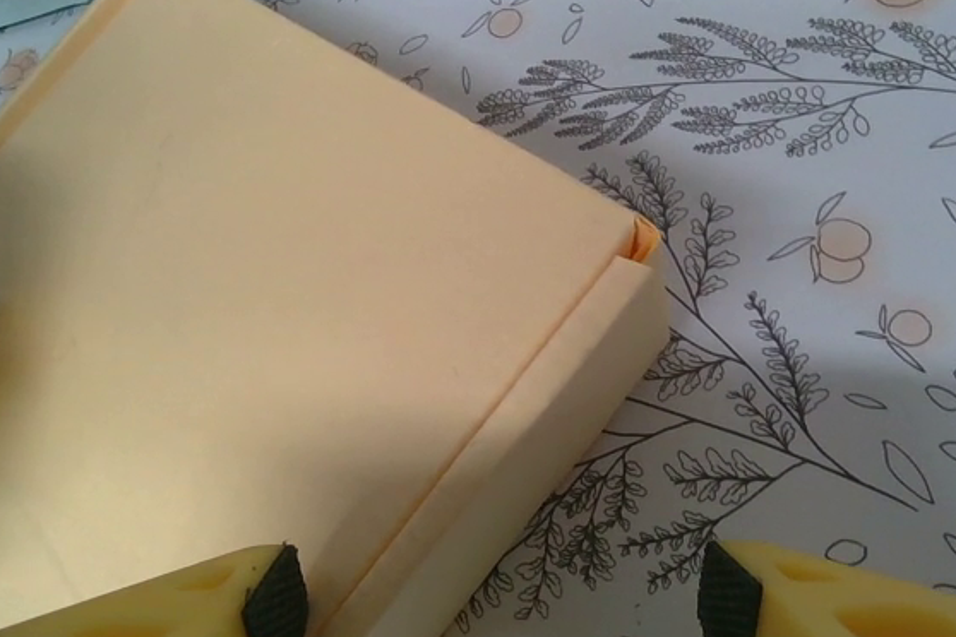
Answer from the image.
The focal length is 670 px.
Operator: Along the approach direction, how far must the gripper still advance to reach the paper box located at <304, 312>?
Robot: Roughly 35 mm.
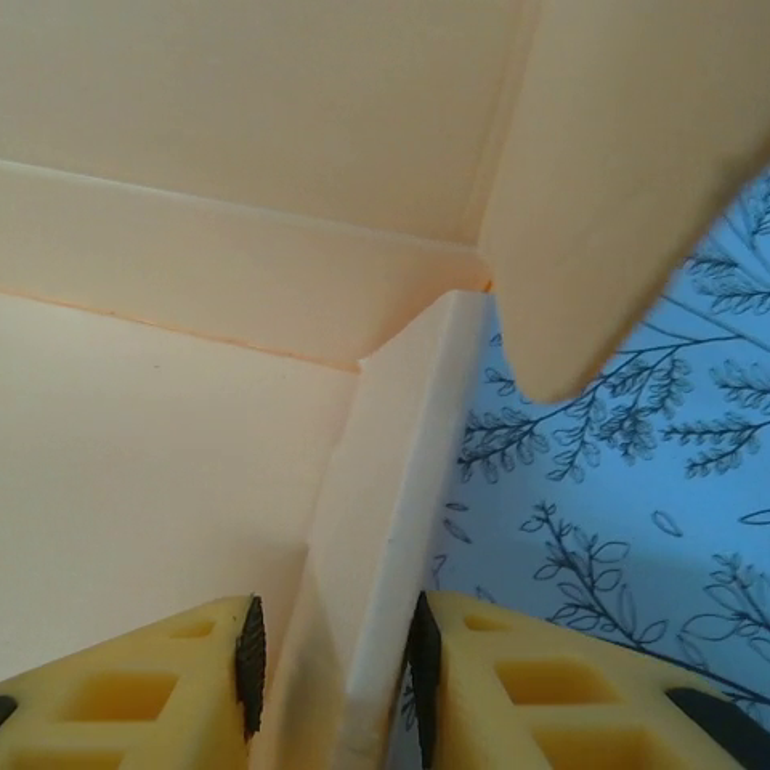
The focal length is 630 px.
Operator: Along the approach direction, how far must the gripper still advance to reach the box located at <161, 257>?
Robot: Roughly 39 mm.
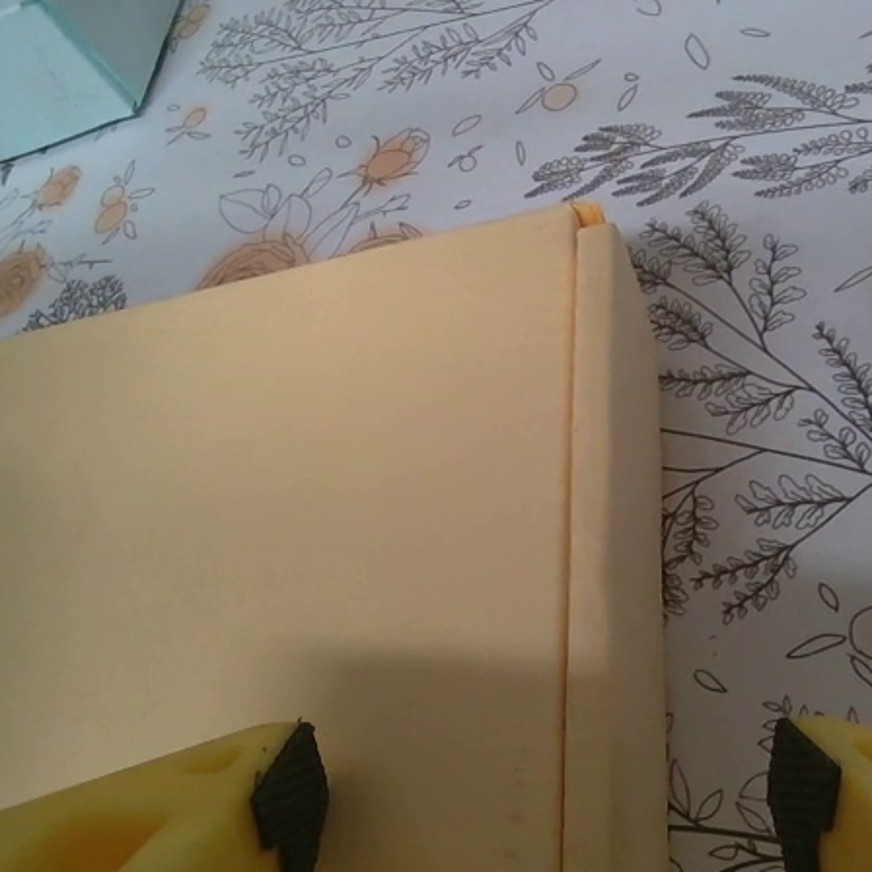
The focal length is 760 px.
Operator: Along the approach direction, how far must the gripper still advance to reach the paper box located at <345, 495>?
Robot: Roughly 30 mm.
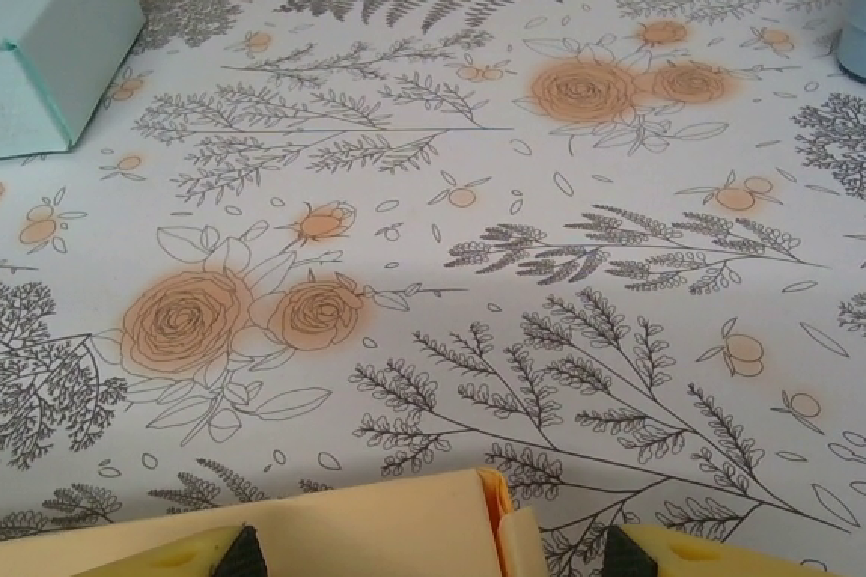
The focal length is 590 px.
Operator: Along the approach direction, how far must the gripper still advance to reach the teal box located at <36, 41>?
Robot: Roughly 168 mm.
